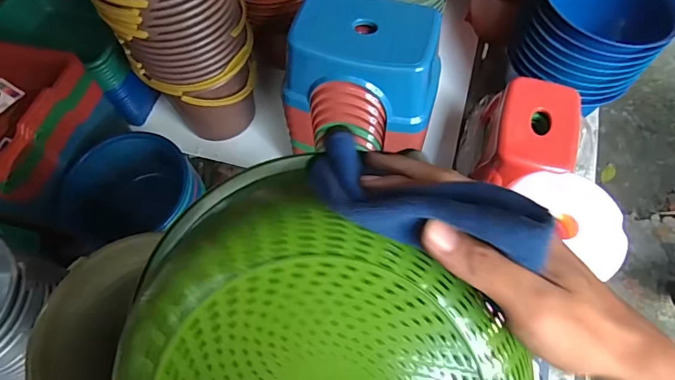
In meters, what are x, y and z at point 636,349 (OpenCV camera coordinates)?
(0.150, 0.080, 0.222)

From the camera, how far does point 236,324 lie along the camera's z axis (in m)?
0.249

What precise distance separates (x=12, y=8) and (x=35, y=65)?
0.583 feet

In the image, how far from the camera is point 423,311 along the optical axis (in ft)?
0.804

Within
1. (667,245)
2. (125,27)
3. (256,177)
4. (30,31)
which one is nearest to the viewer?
(256,177)

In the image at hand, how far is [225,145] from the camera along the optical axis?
3.871ft

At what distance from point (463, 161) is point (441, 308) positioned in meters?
0.812

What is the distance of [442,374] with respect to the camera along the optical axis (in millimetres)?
245

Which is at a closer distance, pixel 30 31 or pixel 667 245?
pixel 30 31

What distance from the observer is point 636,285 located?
1.404 m

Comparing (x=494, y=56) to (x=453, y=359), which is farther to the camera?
(x=494, y=56)

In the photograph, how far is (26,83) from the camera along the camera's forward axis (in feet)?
3.326

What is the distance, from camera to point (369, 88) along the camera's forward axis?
793mm

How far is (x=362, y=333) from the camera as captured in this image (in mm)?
246

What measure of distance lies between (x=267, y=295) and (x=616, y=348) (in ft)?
0.596

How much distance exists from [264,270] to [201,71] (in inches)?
31.32

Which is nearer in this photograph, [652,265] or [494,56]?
[494,56]

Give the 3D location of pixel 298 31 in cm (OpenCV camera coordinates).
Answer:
(-6.6, -27.0, 75.3)

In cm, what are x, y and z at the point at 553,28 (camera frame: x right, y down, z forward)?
(44.9, -33.5, 91.8)

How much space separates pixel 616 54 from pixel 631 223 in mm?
893

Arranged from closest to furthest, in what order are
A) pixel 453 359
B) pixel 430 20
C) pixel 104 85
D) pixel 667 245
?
pixel 453 359 < pixel 430 20 < pixel 104 85 < pixel 667 245

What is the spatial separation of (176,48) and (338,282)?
786 mm

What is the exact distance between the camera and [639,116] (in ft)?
5.572
